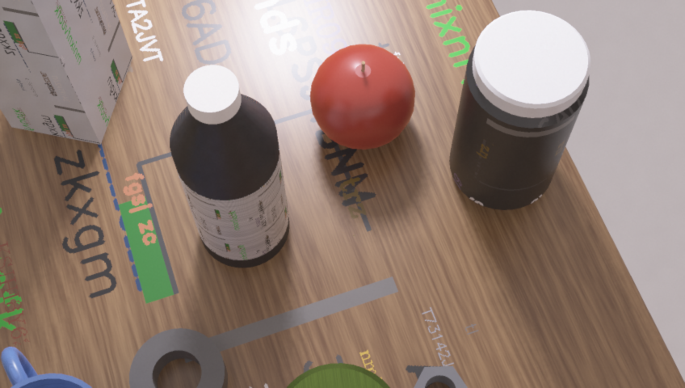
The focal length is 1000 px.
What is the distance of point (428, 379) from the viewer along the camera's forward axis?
0.646 meters

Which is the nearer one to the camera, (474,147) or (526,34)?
(526,34)

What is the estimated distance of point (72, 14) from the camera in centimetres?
64.3

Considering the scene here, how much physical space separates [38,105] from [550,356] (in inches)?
15.55

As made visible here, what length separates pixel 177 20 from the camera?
31.05 inches

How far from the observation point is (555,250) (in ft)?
2.304

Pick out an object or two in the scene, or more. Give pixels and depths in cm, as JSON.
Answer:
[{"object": "bottle", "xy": [230, 170], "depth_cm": 57.4}]

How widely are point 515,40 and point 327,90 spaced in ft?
0.474

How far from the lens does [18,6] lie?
590 mm

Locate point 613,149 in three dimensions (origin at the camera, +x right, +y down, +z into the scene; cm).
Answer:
(48.8, -7.9, 179.7)

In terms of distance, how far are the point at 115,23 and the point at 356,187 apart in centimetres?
21.1

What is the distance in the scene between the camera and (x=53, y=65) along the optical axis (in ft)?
2.118

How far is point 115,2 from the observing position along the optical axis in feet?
2.615

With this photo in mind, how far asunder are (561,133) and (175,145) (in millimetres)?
237

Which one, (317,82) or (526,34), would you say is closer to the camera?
(526,34)

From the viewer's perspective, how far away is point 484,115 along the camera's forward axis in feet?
2.010

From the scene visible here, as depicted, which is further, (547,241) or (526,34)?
(547,241)

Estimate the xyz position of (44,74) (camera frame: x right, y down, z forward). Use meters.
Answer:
(-0.198, -0.079, 0.661)
